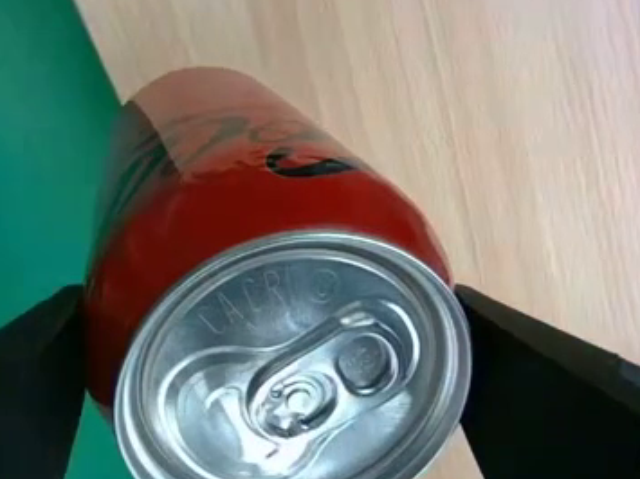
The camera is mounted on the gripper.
[request] What is the distance between the camera and pixel [404, 153]? Roughly is fine.
[reply] about 24 cm
[request] What is the distance between the camera and the red Coca-Cola can located at [269, 294]? Roughly is fine.
[reply] about 8 cm
[request] What is the distance between the camera and pixel [44, 443]? Roughly is fine.
[reply] about 8 cm
[request] What is the distance between the camera and pixel [44, 33]? Roughly is fine.
[reply] about 23 cm
[request] What is the distance between the camera and pixel [123, 191]? Roughly is fine.
[reply] about 10 cm
[request] What is the distance between the camera and pixel [56, 112]? Roughly is fine.
[reply] about 24 cm
